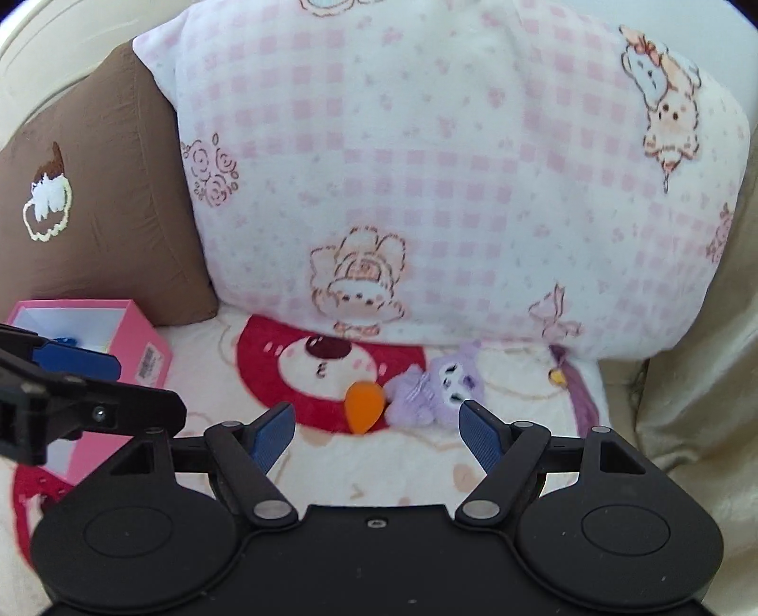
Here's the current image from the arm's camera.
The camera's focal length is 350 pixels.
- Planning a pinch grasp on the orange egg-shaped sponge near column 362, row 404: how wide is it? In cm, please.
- Looks like 4.2 cm.
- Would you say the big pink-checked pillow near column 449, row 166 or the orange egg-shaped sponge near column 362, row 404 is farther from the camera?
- The orange egg-shaped sponge lies farther out.
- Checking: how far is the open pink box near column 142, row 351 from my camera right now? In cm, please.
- Its depth is about 33.4 cm.
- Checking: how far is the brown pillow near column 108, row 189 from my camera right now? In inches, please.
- The depth is 11.1 in.
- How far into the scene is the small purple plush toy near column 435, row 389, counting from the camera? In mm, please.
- Depth: 333 mm.
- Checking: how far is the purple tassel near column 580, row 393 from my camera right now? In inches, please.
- I'd estimate 13.8 in.
